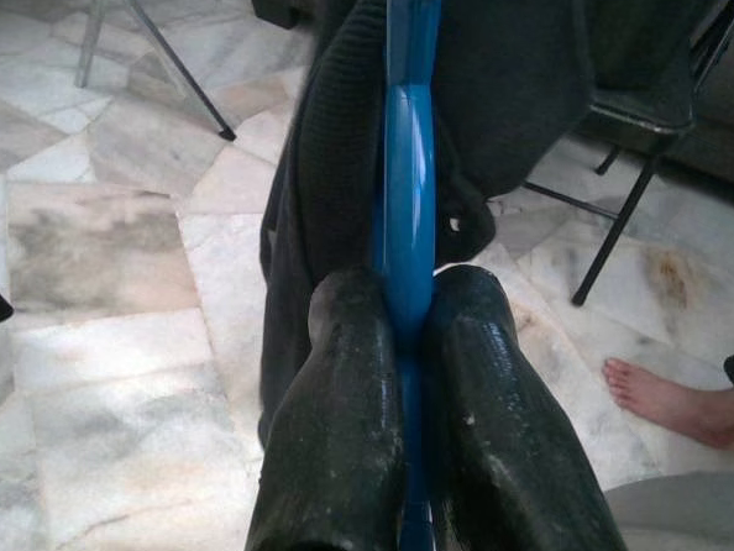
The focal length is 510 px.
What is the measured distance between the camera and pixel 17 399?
2.466ft

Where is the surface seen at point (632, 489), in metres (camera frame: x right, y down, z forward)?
(0.163, 0.132, 0.307)

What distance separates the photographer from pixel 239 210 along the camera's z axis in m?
0.998

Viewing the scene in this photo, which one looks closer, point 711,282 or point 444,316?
point 444,316

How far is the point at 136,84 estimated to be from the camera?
1176 mm

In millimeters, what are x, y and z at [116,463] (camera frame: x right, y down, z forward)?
(-361, 272, 716)

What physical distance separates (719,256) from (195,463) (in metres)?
1.141

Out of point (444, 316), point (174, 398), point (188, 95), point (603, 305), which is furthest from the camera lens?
point (188, 95)

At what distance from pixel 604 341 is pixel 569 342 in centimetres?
7.2

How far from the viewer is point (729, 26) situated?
30.25 inches

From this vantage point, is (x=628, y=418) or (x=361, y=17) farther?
(x=628, y=418)

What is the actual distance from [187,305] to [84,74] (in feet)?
2.146

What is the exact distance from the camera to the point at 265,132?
1129 millimetres

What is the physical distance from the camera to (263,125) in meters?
1.142

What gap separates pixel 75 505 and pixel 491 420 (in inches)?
31.63

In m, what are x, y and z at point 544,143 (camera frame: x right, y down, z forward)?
(0.045, -0.033, 0.126)

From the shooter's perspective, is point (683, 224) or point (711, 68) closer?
point (711, 68)

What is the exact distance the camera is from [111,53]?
1.232 meters

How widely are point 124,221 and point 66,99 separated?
407 millimetres

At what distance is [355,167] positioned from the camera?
106 mm

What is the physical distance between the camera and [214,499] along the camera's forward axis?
708mm

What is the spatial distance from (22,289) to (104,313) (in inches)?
6.00

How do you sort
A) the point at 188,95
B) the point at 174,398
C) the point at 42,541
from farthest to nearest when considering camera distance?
the point at 188,95 → the point at 174,398 → the point at 42,541
